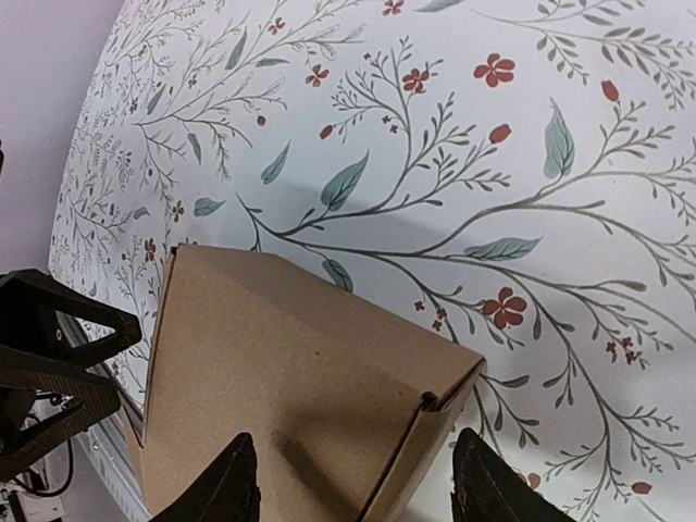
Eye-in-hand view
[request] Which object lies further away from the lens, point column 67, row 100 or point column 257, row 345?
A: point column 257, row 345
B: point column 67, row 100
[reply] B
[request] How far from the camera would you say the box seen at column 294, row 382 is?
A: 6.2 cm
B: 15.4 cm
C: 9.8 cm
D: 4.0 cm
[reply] C
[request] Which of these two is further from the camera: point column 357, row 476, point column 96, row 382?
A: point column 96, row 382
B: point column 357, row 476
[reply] A
